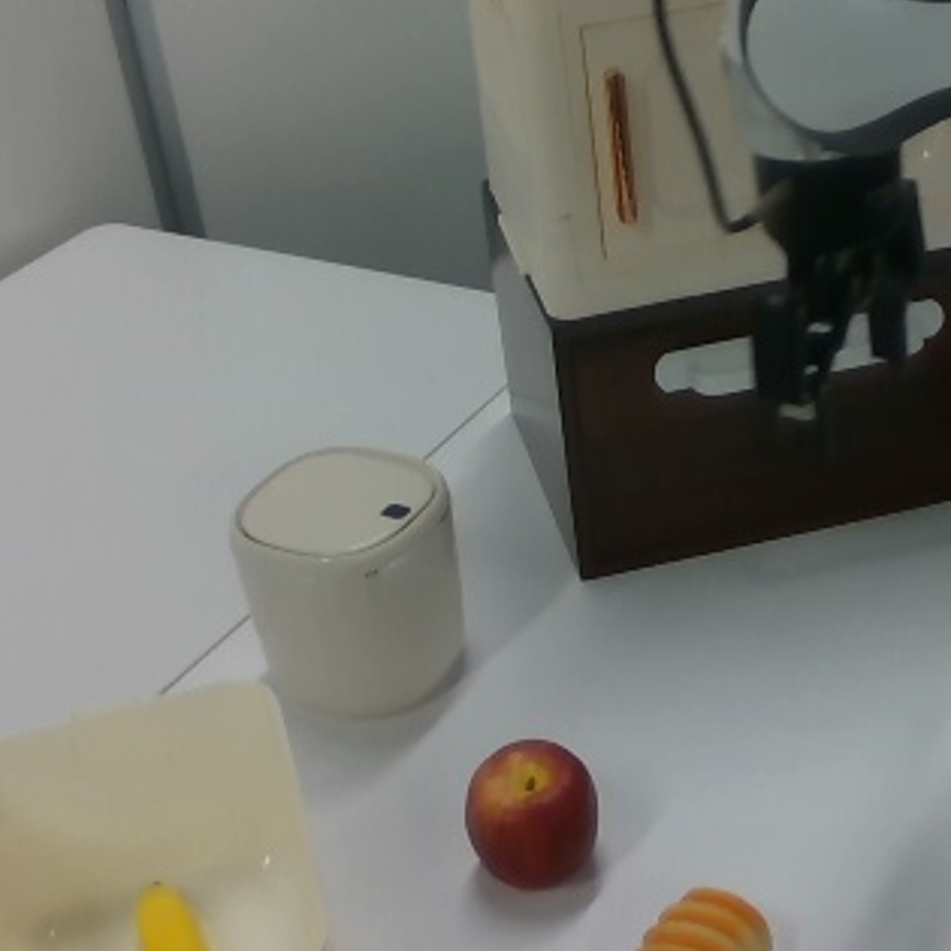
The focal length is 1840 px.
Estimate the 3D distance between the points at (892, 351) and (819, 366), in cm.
10.4
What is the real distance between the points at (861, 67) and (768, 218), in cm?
21.1
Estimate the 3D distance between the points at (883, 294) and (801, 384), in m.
0.113
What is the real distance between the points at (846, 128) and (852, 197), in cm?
15.5
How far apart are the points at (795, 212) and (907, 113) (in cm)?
18.0
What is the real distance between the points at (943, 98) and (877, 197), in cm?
18.7
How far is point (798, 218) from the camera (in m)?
0.913
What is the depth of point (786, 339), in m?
0.917
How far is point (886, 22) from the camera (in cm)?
70.9
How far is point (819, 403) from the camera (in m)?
0.958
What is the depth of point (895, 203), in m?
0.920
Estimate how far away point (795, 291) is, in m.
0.923
